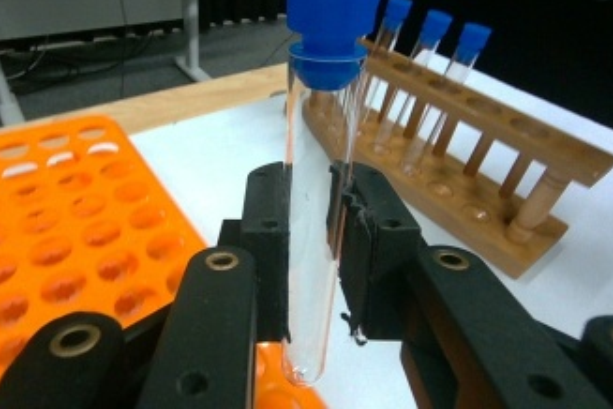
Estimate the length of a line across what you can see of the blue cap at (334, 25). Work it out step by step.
Physical size ≈ 1.3 cm
Edge pixels: (289, 25), (373, 25)
Size in the image = 373 − 289 = 84 px
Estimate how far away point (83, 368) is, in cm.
5.3
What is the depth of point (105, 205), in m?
0.208
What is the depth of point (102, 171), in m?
0.230
